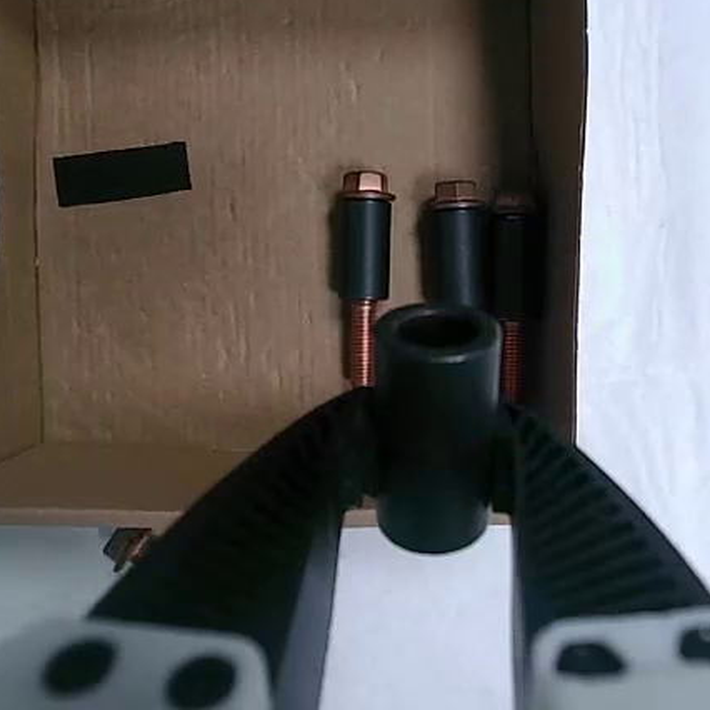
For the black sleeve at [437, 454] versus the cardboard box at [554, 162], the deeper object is the cardboard box.
